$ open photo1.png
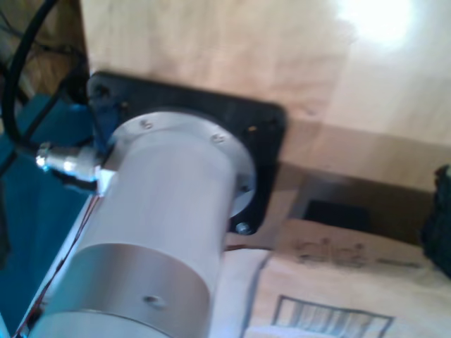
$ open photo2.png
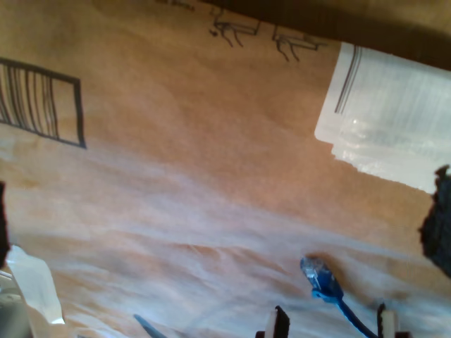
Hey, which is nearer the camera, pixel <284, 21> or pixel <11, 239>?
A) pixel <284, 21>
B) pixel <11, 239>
A)
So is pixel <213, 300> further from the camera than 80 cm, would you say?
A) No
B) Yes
A)
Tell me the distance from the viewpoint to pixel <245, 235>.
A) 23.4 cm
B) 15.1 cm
A)
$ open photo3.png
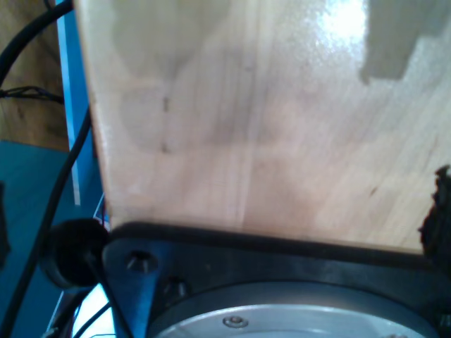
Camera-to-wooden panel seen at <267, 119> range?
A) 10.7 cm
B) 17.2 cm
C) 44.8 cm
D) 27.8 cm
A)
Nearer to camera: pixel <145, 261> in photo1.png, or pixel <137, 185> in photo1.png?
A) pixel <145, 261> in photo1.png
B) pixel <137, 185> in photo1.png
A)
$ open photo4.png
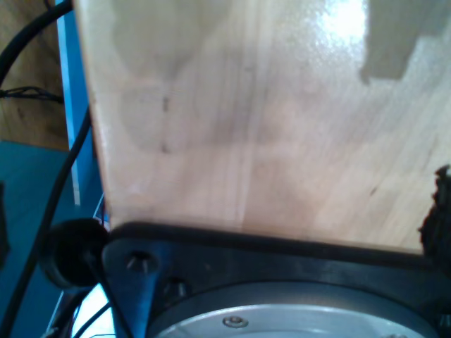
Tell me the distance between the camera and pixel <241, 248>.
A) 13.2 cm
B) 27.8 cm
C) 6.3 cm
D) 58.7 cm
A)
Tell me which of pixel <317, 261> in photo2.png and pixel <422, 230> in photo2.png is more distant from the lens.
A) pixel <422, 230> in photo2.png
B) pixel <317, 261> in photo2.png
B)
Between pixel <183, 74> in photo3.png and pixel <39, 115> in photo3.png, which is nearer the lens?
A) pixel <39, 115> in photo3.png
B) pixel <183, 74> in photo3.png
B)
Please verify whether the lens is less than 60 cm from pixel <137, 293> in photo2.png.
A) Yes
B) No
A)
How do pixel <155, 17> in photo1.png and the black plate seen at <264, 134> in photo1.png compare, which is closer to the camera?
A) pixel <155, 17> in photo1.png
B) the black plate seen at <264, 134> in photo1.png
A)
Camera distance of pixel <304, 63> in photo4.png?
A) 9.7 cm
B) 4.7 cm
A)
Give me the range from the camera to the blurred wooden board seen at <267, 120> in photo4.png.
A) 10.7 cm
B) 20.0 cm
A)
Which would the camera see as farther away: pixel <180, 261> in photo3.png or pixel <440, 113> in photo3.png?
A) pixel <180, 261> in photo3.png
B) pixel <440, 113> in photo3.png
A)
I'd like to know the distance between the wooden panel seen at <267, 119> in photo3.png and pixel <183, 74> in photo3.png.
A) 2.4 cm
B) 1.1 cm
A)
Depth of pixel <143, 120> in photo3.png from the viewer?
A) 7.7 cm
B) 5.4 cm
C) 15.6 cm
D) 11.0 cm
D)
